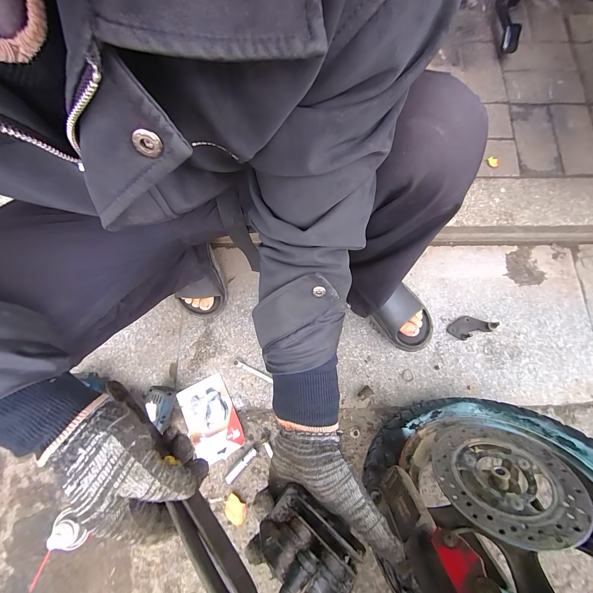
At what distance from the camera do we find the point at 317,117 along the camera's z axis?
0.533 feet

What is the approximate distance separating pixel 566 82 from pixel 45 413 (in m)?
1.19

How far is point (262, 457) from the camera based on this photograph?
1.909ft

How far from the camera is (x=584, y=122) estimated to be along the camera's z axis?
0.67 meters

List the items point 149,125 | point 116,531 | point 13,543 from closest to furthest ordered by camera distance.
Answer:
point 149,125 → point 116,531 → point 13,543

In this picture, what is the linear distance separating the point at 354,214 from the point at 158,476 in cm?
27.1

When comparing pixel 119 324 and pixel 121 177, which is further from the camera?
pixel 119 324

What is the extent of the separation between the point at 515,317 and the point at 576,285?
193 mm

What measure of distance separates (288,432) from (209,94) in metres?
0.30

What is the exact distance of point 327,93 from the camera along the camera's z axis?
0.15m

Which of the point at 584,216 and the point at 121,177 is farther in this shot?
the point at 584,216

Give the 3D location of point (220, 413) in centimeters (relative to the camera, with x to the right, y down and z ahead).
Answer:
(-17.0, 26.0, 60.2)

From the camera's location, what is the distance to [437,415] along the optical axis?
540 mm

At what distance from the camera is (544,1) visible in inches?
29.92

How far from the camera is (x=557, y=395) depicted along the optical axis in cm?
63.0

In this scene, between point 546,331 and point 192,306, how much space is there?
866 millimetres

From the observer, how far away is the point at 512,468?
0.40 meters

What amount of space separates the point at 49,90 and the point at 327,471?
334 millimetres

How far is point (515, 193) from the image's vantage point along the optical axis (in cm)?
63.9

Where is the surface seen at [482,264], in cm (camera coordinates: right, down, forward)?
(48.5, -8.4, 70.3)

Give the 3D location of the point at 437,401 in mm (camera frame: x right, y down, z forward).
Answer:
(296, 221, 568)

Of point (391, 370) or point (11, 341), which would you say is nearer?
point (11, 341)

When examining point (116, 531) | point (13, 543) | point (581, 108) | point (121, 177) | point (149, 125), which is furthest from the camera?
point (581, 108)
